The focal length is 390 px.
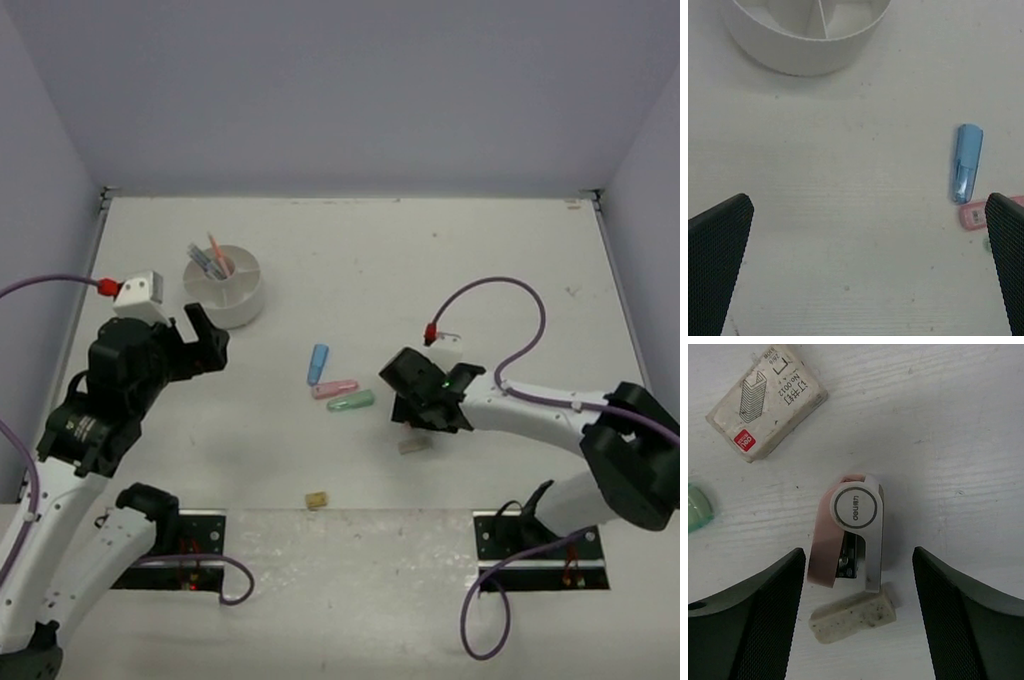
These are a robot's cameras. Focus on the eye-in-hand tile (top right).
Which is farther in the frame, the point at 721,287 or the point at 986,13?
the point at 986,13

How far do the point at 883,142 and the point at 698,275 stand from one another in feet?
0.98

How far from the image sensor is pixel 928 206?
0.39 m

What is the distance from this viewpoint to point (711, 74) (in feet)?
1.21

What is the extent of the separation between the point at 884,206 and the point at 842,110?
103 millimetres

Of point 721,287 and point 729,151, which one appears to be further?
point 729,151

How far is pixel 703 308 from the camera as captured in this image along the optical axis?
0.365 feet

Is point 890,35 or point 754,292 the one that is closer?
point 754,292

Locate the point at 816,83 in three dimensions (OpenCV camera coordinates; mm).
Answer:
(-38, -84, 390)

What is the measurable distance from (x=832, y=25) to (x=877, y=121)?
0.340ft

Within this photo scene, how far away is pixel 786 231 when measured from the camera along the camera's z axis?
35.8 centimetres

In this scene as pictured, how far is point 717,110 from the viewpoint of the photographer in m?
0.36

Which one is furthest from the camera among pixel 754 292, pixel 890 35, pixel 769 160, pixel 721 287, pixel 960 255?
pixel 890 35

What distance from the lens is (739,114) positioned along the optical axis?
36.7 centimetres

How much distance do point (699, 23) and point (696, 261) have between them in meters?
0.33

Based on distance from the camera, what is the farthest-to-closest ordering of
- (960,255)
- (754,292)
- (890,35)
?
(890,35), (960,255), (754,292)

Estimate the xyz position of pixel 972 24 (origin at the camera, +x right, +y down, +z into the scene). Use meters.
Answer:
(0.139, -0.171, 0.450)

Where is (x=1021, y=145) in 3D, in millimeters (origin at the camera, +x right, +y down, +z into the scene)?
(190, -25, 433)

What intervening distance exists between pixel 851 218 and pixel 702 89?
180 mm

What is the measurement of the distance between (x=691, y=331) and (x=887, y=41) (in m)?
0.37

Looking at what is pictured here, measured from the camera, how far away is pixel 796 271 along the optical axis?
354mm

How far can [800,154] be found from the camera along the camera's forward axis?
37.4 cm

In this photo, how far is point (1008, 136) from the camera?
432 millimetres
